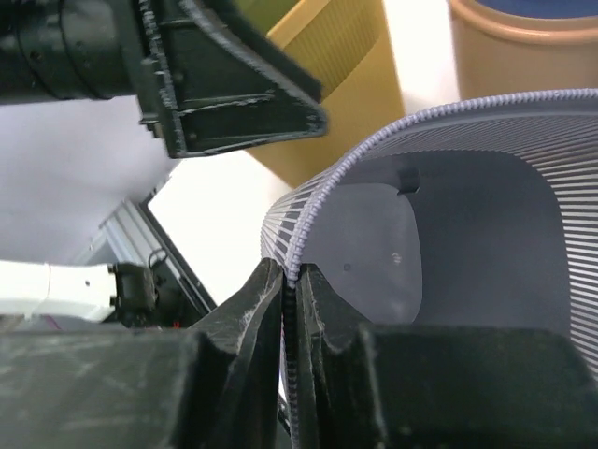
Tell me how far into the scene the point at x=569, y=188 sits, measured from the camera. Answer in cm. 18.5 centimetres.
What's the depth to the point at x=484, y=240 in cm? 22.1 centimetres.
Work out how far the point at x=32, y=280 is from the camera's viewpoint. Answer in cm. 42.2 centimetres.
